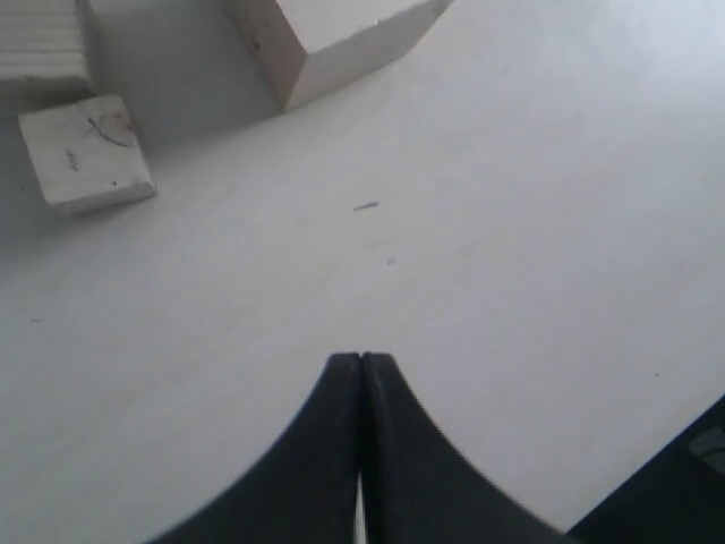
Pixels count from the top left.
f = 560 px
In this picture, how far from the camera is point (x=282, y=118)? approximately 0.289 meters
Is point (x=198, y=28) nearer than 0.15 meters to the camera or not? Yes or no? no
